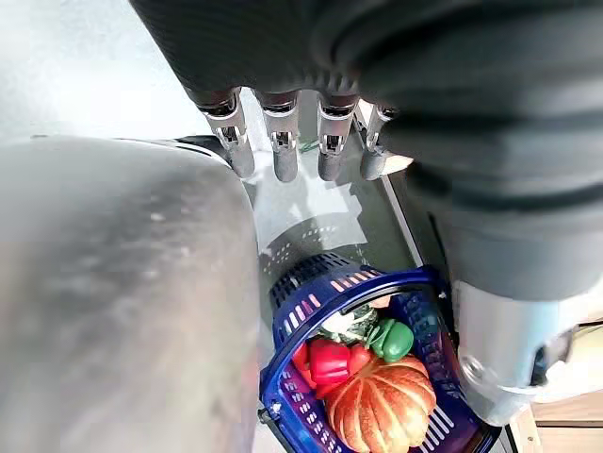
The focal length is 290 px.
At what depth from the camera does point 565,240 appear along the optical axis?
0.07 meters

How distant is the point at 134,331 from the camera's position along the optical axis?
0.09 meters

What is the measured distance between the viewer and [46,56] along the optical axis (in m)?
0.51

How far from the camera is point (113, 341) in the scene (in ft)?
0.27

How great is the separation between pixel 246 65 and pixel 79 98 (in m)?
0.63

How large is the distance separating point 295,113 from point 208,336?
101 mm

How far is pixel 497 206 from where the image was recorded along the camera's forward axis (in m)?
0.06

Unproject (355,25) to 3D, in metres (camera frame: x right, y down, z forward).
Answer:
(0.009, -0.041, 0.055)

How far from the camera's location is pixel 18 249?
87 mm

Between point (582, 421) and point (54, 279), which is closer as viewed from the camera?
point (54, 279)

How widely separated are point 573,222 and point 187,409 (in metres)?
0.11

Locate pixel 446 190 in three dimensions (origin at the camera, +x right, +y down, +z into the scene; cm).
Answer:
(3.0, -1.2, 6.5)

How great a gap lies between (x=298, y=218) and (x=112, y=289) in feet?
1.78

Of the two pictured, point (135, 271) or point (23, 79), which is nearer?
point (135, 271)

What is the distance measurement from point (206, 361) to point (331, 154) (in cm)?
12.7

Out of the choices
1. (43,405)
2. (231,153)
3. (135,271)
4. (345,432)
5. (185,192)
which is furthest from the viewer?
(345,432)

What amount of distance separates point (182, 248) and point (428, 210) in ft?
0.29

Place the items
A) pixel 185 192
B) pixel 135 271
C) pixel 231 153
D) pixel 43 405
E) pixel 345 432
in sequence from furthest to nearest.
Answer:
pixel 345 432 > pixel 231 153 > pixel 185 192 > pixel 135 271 > pixel 43 405

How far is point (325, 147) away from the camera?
16.4 centimetres

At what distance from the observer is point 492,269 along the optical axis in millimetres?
91

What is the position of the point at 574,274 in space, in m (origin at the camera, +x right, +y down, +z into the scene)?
(0.072, 0.008, 0.080)

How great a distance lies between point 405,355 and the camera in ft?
1.67
